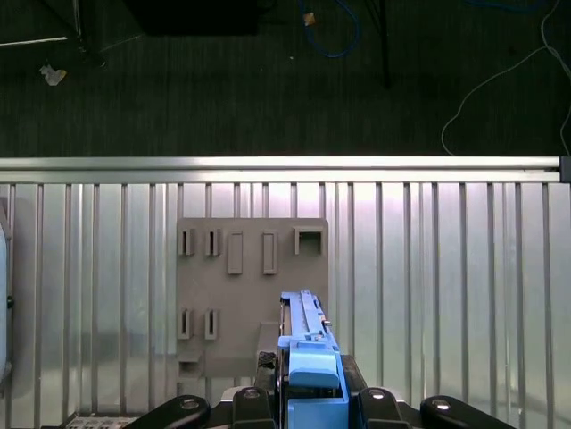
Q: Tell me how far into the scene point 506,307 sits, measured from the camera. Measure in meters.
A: It's about 0.495 m away.
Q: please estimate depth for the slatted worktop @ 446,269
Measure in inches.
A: 19.5 in from the camera.
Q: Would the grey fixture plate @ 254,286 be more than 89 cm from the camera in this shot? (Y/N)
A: N
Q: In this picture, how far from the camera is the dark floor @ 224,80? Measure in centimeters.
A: It's about 131.4 cm away.
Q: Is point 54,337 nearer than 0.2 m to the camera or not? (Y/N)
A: N
